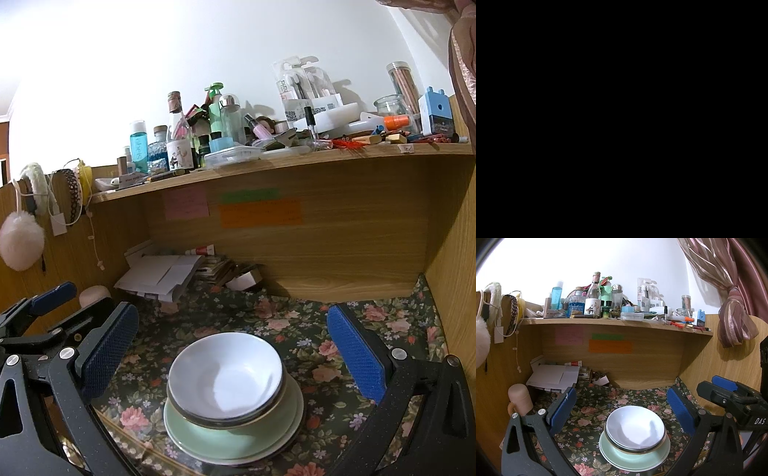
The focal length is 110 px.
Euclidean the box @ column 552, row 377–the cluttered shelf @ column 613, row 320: 30.6 centimetres
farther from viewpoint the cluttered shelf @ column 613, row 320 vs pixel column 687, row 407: The cluttered shelf @ column 613, row 320
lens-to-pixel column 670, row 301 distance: 53.1 centimetres
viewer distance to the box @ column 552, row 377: 36.4 centimetres
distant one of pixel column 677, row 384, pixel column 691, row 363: Pixel column 677, row 384
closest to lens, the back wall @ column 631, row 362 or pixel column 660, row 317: Pixel column 660, row 317
